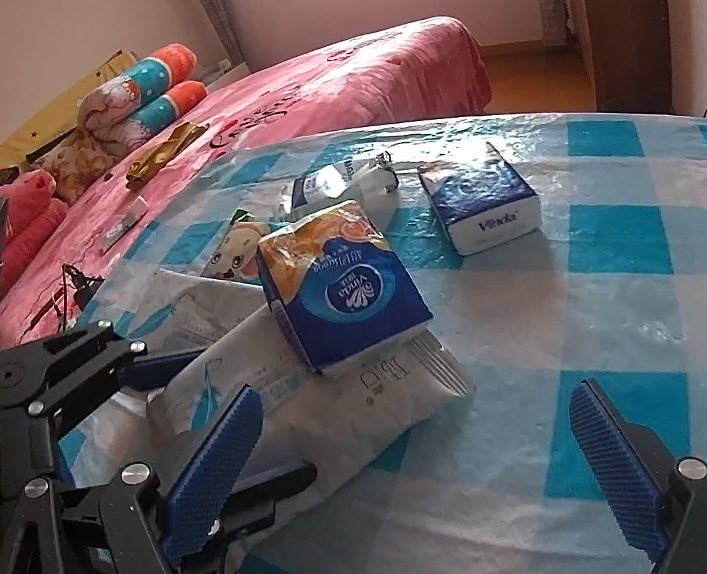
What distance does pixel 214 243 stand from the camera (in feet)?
1.108

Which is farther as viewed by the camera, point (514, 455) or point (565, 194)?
point (565, 194)

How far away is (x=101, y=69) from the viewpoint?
1997mm

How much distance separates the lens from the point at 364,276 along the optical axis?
0.175m

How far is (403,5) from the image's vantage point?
2.113 m

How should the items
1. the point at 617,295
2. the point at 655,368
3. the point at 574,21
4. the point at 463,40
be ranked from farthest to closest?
the point at 574,21 → the point at 463,40 → the point at 617,295 → the point at 655,368

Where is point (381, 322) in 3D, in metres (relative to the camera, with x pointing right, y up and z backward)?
(0.011, -0.014, -0.166)

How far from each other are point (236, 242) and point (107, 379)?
128mm

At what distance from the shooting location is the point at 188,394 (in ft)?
0.562

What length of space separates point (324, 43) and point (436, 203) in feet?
9.254

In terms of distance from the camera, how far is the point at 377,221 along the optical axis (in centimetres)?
27.2

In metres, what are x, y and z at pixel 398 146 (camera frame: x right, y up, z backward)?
(0.037, 0.121, -0.335)

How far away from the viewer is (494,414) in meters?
0.152

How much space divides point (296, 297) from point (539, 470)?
0.392ft

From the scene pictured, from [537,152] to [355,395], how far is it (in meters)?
0.217

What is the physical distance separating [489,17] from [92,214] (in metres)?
2.315

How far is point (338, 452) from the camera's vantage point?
15.5 centimetres

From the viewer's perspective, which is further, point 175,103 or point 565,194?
point 175,103

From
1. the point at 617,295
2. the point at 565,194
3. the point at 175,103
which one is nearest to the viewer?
the point at 617,295

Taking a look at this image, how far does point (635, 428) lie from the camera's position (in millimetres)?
73

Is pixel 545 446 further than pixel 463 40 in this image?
No

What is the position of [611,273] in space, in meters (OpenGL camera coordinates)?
(0.126, 0.006, -0.172)

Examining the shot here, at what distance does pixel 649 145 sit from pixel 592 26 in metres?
1.236
